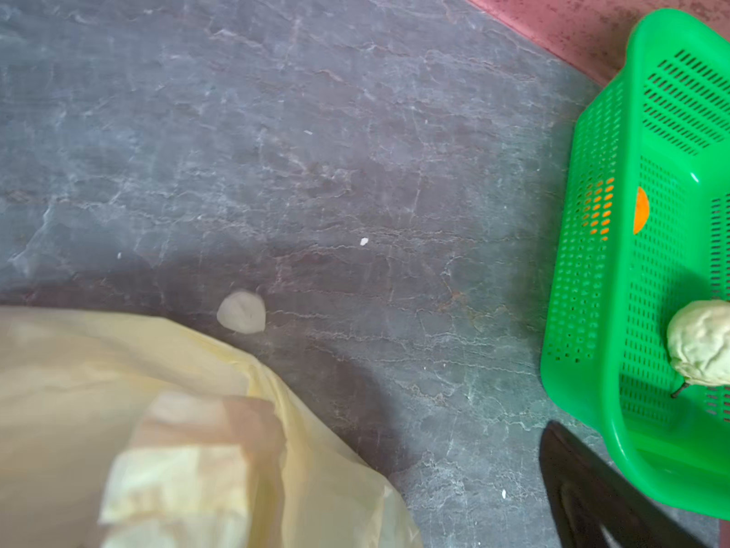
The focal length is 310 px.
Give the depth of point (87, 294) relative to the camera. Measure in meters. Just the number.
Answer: 0.213
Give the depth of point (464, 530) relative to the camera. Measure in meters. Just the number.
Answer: 0.246
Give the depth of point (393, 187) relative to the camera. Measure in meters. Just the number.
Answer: 0.272
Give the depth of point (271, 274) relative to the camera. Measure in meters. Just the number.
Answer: 0.240
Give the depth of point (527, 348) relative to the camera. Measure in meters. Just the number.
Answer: 0.280
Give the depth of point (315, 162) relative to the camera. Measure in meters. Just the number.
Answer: 0.259
